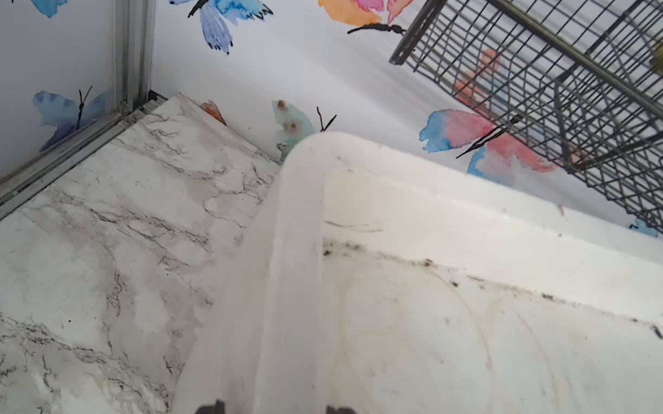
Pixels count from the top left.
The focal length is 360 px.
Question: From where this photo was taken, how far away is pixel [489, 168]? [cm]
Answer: About 43.6 centimetres from the camera.

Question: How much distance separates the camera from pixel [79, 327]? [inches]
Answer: About 11.0 inches.

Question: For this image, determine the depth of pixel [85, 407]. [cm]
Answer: Close to 25.3 centimetres.

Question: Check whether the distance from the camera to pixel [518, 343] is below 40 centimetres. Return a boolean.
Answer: True

